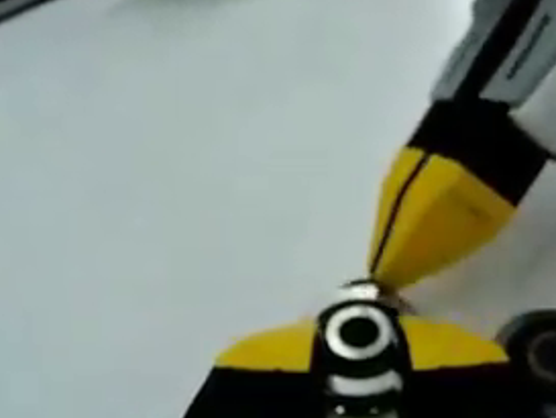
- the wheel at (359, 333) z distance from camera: 131 mm
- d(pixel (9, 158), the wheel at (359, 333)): 292 mm
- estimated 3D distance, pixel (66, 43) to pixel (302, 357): 593 mm
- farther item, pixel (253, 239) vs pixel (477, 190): pixel (253, 239)
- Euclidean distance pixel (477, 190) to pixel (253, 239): 109 mm
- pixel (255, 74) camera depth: 342 mm
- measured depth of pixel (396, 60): 332 mm
